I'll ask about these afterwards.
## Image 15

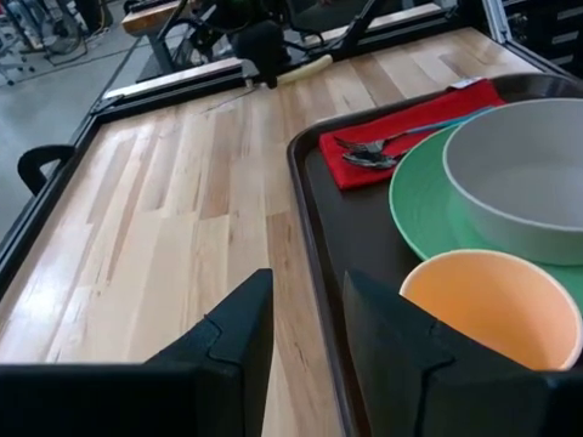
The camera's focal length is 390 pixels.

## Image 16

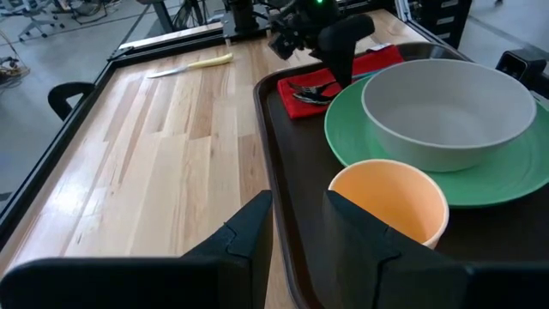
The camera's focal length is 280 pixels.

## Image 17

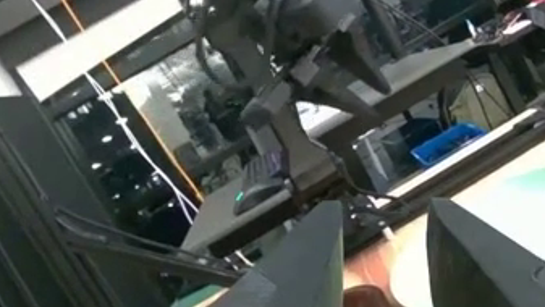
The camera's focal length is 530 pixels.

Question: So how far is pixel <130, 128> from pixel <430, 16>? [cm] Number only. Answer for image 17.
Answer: 222.9

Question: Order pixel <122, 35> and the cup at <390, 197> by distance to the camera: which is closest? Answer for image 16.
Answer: cup at <390, 197>

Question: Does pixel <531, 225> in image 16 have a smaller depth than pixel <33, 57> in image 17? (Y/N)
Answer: Y

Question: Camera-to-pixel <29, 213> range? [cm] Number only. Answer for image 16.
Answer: 40.0

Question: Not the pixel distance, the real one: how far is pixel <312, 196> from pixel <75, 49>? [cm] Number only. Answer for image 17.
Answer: 336.5

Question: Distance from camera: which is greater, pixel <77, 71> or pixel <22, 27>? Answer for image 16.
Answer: pixel <22, 27>

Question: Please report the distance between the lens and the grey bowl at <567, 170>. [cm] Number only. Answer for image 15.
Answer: 37.2

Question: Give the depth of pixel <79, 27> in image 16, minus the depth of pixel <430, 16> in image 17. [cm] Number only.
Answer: 70.0

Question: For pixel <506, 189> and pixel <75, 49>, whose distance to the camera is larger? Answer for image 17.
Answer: pixel <75, 49>

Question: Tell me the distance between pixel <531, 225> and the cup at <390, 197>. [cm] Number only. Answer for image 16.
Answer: 14.8

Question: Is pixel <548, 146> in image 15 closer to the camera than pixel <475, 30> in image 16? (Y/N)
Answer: Y

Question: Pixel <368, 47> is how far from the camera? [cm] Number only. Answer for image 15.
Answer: 74.2

